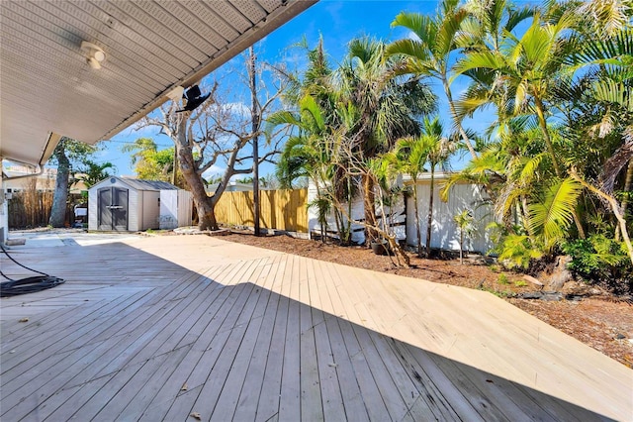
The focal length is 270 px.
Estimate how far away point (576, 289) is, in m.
3.430
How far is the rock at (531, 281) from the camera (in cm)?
398.5
